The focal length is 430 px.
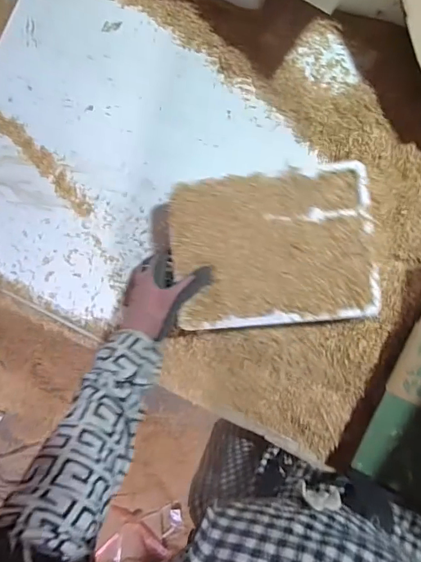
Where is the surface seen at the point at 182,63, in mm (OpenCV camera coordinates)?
(-37, -316, 608)

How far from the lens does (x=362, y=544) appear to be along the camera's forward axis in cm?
27.5

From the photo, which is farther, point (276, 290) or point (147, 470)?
point (147, 470)

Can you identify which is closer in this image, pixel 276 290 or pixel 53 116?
pixel 276 290

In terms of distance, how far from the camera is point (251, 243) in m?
0.506

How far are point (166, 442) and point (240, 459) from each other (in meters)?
0.990

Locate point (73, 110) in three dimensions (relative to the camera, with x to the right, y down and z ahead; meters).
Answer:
(-0.198, -0.255, 0.651)

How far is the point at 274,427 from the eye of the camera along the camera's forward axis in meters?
0.561

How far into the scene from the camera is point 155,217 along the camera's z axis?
0.620 m

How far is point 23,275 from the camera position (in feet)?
2.199

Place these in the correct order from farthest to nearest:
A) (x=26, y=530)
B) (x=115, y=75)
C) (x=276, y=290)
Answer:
(x=115, y=75)
(x=276, y=290)
(x=26, y=530)

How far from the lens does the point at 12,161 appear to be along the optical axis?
2.232 ft

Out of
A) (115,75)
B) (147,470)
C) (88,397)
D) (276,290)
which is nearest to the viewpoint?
(88,397)

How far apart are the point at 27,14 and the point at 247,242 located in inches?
20.08

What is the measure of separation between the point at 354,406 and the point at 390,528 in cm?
15.1

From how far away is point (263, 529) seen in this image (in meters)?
0.273

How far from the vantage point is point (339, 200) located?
1.612 ft

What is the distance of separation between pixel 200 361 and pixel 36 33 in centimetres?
55.0

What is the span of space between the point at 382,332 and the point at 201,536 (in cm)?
34.3

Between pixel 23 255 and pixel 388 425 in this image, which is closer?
pixel 388 425

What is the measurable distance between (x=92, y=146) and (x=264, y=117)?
0.255 metres

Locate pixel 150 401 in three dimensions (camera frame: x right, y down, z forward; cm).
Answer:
(-18.8, 40.0, 151.7)

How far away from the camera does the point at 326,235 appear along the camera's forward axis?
19.00 inches
